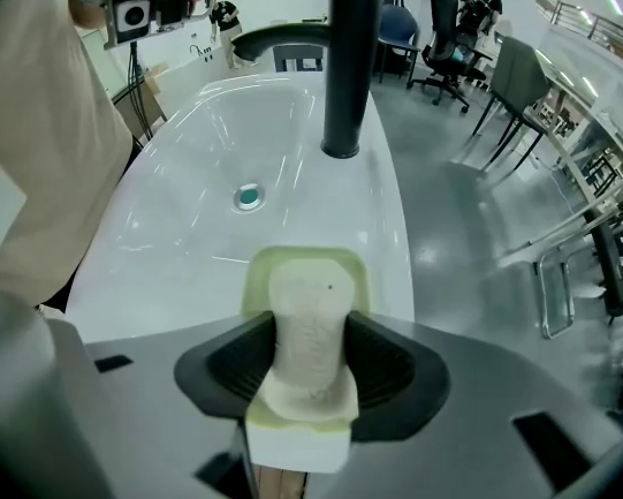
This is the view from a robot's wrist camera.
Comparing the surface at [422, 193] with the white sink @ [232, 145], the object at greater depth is the surface at [422, 193].
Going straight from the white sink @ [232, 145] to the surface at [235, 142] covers 1cm.
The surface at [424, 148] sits 88cm from the camera.
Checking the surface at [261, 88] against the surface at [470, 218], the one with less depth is the surface at [261, 88].
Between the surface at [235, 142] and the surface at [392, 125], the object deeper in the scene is the surface at [392, 125].
